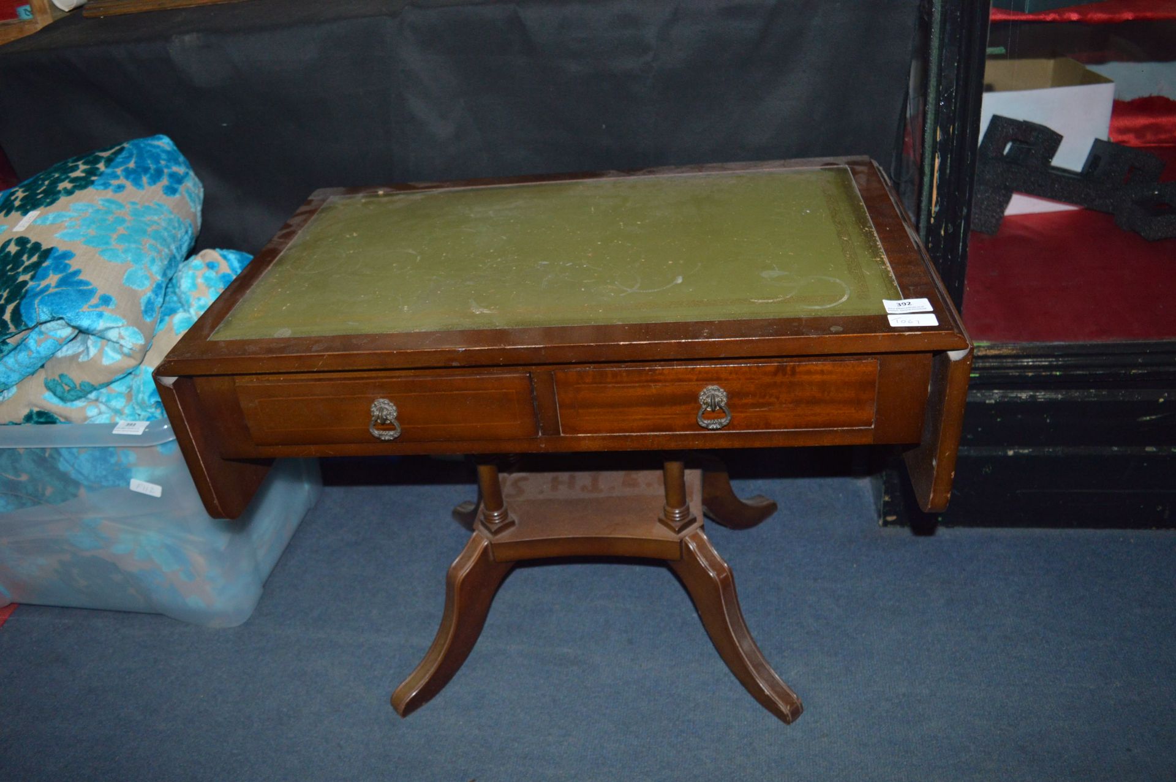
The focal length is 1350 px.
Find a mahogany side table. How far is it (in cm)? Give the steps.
Location: (585, 357)
Endpoints: (162, 381), (967, 340)
Size in the image = √((967 - 162)² + (381 - 340)²) = 806 px
Actual size ≈ 83.9 cm
Distance = focal length × actual size / size in the image = 1350 × 83.9 / 806 = 140.5 cm
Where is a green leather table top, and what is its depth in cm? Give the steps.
Location: (574, 256)
Endpoints: (254, 285), (875, 237)
Size in the image = √((875 - 254)² + (285 - 237)²) = 623 px
Actual size ≈ 67.8 cm
Distance = focal length × actual size / size in the image = 1350 × 67.8 / 623 = 146.9 cm
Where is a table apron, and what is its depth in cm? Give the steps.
Location: (572, 406)
Endpoints: (207, 417), (925, 400)
Size in the image = √((925 - 207)² + (417 - 400)²) = 718 px
Actual size ≈ 72.9 cm
Distance = focal length × actual size / size in the image = 1350 × 72.9 / 718 = 137.1 cm
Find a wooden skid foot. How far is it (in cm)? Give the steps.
Location: (731, 626)
Endpoints: (683, 541), (787, 722)
Size in the image = √((787 - 683)² + (722 - 541)²) = 209 px
Actual size ≈ 25.3 cm
Distance = focal length × actual size / size in the image = 1350 × 25.3 / 209 = 163.4 cm
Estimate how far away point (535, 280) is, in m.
1.43
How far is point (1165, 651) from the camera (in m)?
1.66
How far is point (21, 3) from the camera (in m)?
1.83
